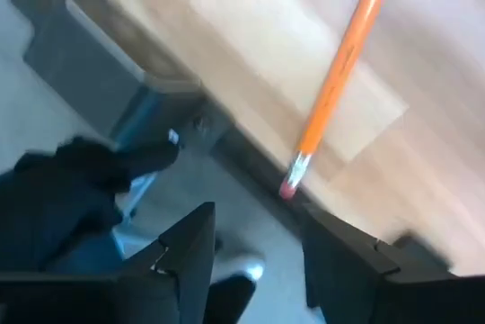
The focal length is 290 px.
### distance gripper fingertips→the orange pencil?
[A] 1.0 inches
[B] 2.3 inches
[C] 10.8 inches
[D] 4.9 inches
B

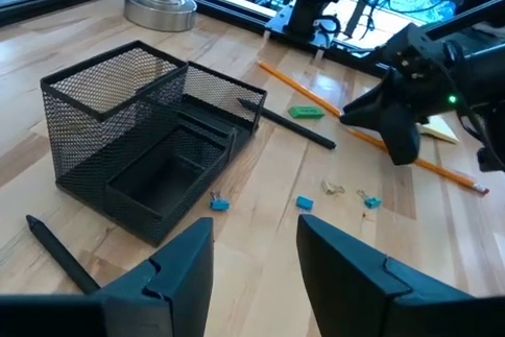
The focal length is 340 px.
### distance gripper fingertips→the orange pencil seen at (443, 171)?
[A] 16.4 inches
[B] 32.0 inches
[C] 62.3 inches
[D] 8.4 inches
A

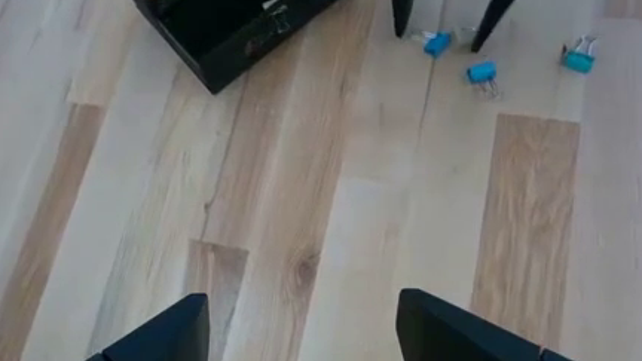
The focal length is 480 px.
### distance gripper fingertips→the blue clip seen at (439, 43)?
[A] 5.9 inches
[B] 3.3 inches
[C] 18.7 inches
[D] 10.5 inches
D

